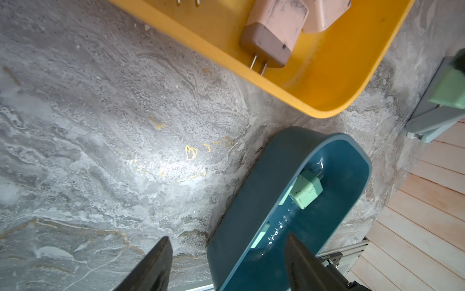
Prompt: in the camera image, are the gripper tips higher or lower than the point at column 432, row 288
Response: higher

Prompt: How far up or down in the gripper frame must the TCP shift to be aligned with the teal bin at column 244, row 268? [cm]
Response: down 19.7

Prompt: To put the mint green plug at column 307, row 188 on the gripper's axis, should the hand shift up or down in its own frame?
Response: down

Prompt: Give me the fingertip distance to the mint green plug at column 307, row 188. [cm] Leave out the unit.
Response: 18.2

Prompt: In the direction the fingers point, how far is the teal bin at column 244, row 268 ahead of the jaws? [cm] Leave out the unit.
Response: 9.2

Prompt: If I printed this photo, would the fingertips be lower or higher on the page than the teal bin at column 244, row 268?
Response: higher

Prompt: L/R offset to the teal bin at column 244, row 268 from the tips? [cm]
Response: right 2.5

